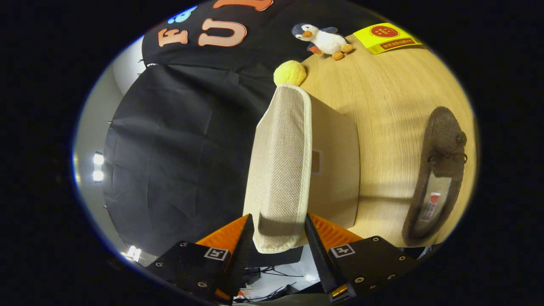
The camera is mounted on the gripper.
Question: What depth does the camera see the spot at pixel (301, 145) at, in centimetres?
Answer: 14.0 cm

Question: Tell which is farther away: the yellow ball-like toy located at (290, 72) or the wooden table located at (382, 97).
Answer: the yellow ball-like toy

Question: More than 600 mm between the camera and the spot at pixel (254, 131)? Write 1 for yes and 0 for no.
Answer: 1

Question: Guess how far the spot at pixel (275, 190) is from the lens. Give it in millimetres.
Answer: 127 mm

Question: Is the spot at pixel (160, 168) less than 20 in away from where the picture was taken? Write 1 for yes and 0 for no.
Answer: 0

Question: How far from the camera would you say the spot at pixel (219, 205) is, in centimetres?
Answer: 89.8 cm

